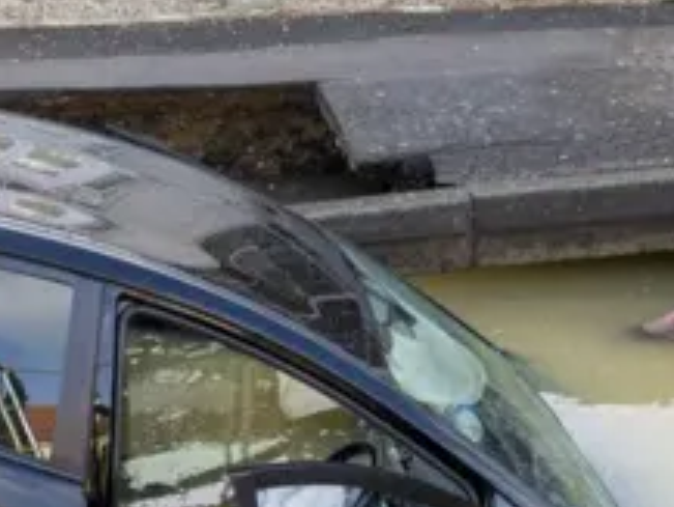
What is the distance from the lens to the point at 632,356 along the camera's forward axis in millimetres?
6560

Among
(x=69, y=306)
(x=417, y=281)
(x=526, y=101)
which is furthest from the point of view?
(x=526, y=101)

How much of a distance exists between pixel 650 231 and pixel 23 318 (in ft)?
13.6

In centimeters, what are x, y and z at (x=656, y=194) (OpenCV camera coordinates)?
(138, -25, 729)

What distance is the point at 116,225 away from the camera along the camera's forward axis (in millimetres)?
3981

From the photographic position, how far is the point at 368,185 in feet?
25.4

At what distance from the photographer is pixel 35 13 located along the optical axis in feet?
33.6

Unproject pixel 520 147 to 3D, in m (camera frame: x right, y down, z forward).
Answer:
(0.85, -0.49, 7.76)

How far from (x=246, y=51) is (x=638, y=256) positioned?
283cm

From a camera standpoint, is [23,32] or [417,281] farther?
[23,32]

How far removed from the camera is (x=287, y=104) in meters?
8.58

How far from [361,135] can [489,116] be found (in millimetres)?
703

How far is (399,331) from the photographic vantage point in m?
4.32

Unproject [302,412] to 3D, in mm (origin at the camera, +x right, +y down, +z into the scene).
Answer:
(-90, 419, 4262)

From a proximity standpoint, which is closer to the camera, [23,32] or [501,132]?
[501,132]

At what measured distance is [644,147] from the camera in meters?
7.79

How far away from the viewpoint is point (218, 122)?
27.8 ft

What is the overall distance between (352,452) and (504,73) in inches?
197

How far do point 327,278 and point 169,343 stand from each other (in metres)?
0.47

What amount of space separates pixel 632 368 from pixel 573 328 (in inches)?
17.0

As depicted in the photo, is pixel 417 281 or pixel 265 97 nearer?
pixel 417 281

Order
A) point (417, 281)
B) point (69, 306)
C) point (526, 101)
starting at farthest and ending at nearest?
1. point (526, 101)
2. point (417, 281)
3. point (69, 306)

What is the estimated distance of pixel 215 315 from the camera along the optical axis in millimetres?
3818
